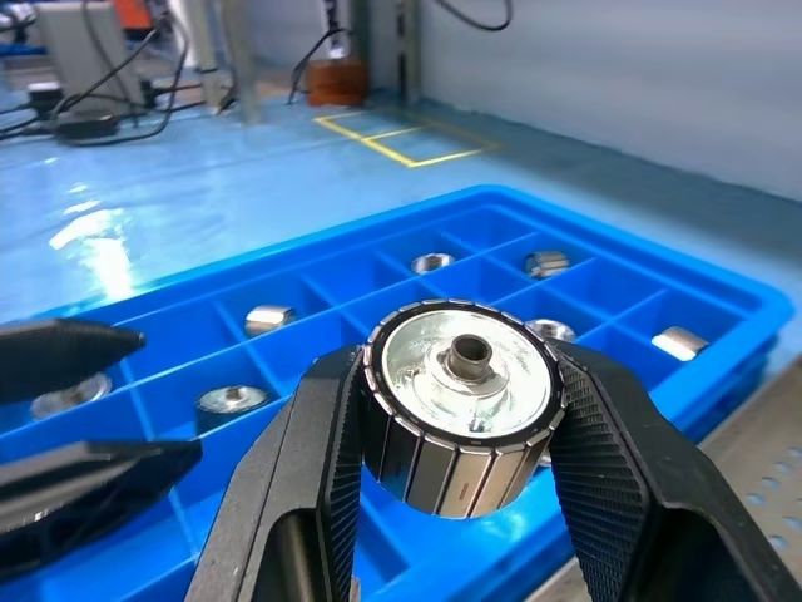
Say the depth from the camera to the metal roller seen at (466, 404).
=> It's about 0.082 m away.
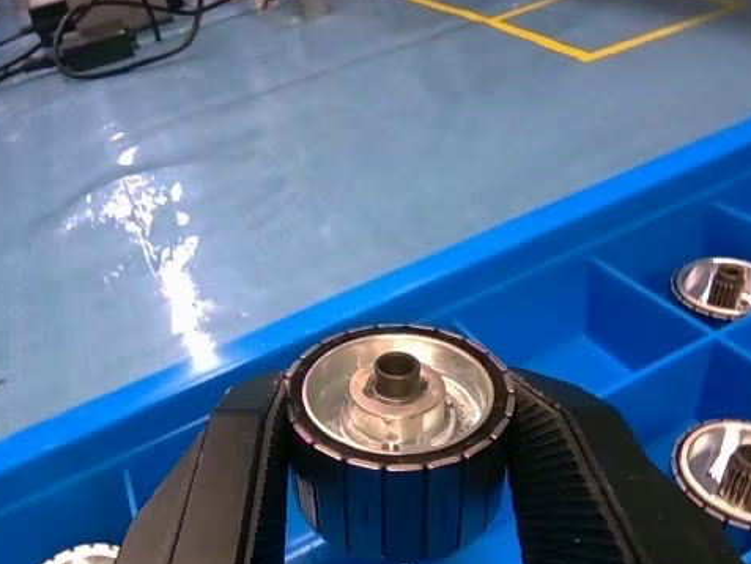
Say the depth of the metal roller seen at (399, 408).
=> It's about 0.087 m away.
